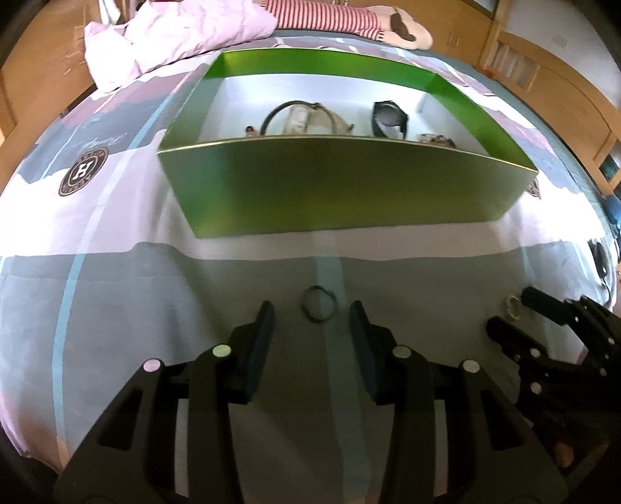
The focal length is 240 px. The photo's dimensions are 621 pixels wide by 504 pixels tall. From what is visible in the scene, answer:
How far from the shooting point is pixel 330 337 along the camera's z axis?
121 mm

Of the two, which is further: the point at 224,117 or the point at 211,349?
the point at 224,117

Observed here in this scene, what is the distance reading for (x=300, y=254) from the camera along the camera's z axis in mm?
146

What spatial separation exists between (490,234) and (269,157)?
0.202 meters

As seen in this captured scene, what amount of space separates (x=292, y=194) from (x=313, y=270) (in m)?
0.047

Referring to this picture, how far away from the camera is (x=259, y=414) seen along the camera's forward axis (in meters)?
0.095

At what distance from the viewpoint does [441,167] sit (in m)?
0.116

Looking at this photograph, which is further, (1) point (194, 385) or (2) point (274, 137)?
(2) point (274, 137)

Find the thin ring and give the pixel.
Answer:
[319,304]

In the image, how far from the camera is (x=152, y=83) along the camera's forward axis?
0.988 ft

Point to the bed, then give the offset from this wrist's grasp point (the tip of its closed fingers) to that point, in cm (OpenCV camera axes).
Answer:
[117, 294], offset (-12.5, -0.3, -1.5)

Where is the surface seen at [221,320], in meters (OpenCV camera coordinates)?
(-0.049, 0.040, 0.119)

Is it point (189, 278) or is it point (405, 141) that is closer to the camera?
point (405, 141)

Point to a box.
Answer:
(342, 186)

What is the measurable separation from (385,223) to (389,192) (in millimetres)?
34

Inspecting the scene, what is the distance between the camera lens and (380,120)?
23.9cm

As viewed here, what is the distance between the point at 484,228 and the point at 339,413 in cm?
19.4

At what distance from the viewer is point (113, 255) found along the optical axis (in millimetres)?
129

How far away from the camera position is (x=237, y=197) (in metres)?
0.118

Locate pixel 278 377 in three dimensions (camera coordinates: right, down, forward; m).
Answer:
(-0.017, 0.066, 0.107)
